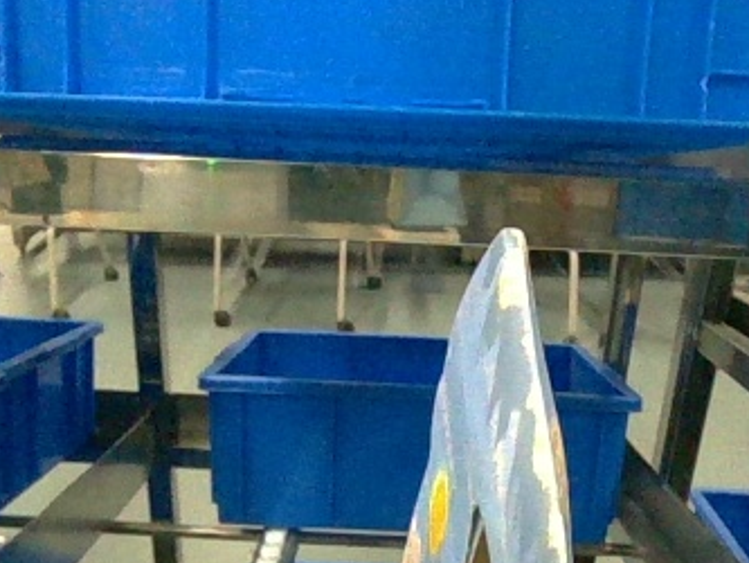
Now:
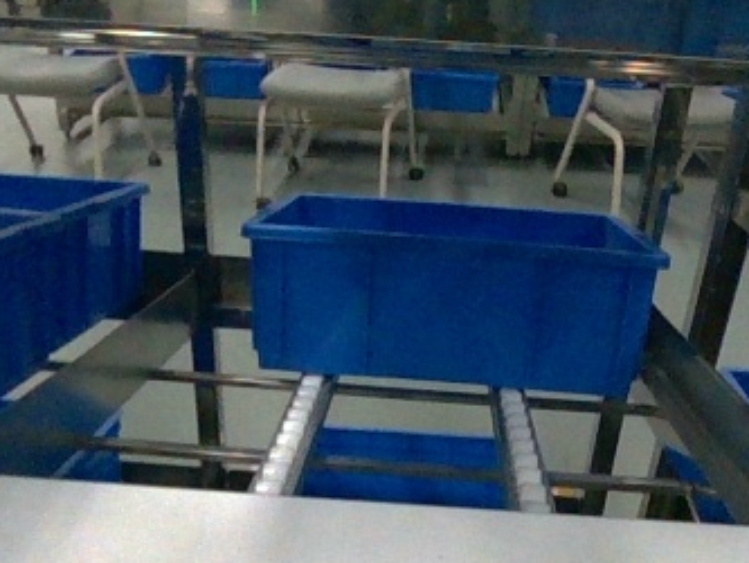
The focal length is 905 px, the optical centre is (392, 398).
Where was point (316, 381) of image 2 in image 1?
[280, 537]
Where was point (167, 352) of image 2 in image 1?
[123, 499]
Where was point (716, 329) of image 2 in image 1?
[686, 461]
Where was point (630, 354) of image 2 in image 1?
[606, 498]
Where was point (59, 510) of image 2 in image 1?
out of view
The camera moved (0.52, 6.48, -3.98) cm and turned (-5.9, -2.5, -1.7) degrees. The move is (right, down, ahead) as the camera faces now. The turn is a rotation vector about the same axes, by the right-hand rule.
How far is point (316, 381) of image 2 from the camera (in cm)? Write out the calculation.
Same point in image 1: (280, 537)
Lens distortion: small
Corrected for the turn = (280, 537) rotated by (5.9, 2.5, 1.7) degrees = (318, 440)
Parallax in y = 440 - 381 = 59 px
Pixels from centre = 440 - 398 = 42 px
Depth = (focal length × move down - pixels from centre × move ahead) / parallax = (905 × 6.48 - 42 × (-3.98)) / 59 = (5864.4 - (-167.16)) / 59 = 6031.56 / 59 = 102.2 cm
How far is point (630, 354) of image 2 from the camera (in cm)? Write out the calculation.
Same point in image 1: (606, 498)
Lens distortion: small
Corrected for the turn = (606, 498) rotated by (5.9, 2.5, 1.7) degrees = (645, 412)
Parallax in y = 412 - 354 = 58 px
Pixels from centre = 412 - 398 = 14 px
Depth = (focal length × move down - pixels from centre × move ahead) / parallax = (905 × 6.48 - 14 × (-3.98)) / 58 = (5864.4 - (-55.72)) / 58 = 5920.12 / 58 = 102.1 cm
